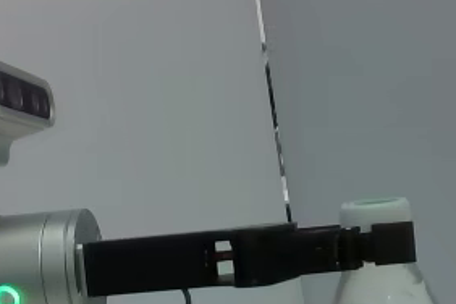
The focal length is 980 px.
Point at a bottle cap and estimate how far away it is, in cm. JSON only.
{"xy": [363, 215], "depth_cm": 44.5}
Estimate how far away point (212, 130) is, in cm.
92.1
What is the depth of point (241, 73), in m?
0.933
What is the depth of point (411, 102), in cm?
76.4
